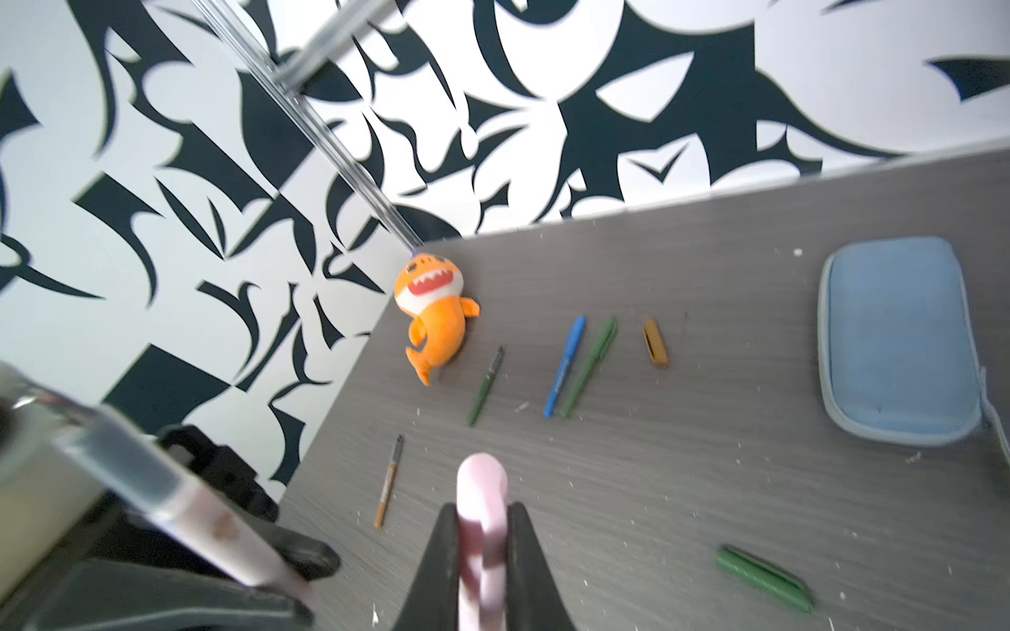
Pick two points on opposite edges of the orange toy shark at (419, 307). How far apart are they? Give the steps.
Actual size ≈ 15.3 cm
Edges: (395, 287), (461, 342)
Apparent size = sqrt((461 - 395)^2 + (342 - 287)^2) = 86 px
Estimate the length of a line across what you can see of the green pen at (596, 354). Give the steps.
Actual size ≈ 13.7 cm
Edges: (565, 417), (615, 318)
Apparent size = sqrt((615 - 565)^2 + (417 - 318)^2) = 111 px
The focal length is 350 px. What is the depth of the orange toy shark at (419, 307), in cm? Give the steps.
Depth = focal length * actual size / apparent size = 350 * 15.3 / 86 = 62.3 cm
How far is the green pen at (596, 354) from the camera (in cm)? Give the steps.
Depth = focal length * actual size / apparent size = 350 * 13.7 / 111 = 43.2 cm
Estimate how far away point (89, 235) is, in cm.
50.4
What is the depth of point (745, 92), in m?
0.423
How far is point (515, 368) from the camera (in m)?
0.517
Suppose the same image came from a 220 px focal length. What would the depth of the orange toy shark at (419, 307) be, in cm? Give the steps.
Depth = focal length * actual size / apparent size = 220 * 15.3 / 86 = 39.1 cm
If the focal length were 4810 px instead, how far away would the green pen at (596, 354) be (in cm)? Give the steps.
Depth = focal length * actual size / apparent size = 4810 * 13.7 / 111 = 593.7 cm
